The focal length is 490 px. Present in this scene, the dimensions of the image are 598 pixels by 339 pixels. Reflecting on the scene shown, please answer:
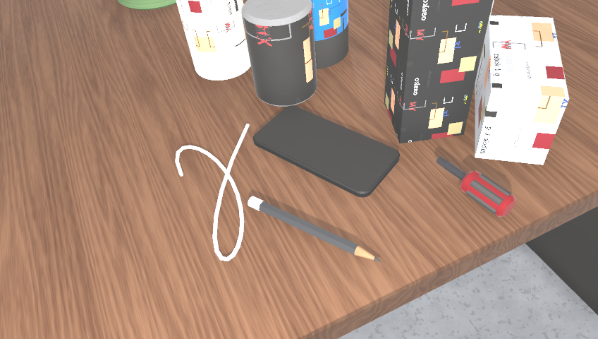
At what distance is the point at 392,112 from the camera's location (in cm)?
51.9

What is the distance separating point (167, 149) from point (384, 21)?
349 millimetres

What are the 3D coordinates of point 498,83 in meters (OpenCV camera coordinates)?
(0.176, -0.076, 0.433)

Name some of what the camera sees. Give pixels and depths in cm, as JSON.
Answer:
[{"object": "pencil", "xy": [309, 228], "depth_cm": 42.9}, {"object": "box", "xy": [518, 90], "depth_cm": 42.4}, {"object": "phone", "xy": [328, 150], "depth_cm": 49.6}]

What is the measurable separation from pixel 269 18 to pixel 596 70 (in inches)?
14.98

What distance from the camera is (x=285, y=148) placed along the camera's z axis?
504 mm

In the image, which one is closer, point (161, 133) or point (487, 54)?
point (487, 54)

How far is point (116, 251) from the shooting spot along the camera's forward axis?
1.446 feet

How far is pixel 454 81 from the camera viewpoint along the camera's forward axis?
1.497 feet

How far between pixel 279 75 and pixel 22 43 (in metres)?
0.433

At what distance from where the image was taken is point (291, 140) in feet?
1.679

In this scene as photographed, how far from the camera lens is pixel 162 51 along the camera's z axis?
26.29 inches

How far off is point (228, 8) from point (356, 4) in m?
0.238

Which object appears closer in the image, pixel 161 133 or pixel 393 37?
pixel 393 37

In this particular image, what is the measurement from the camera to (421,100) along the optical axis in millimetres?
468

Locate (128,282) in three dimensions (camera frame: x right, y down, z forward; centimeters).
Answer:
(-14.5, 9.6, 41.7)

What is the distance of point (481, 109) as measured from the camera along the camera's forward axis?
18.82 inches

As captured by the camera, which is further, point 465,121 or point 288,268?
point 465,121
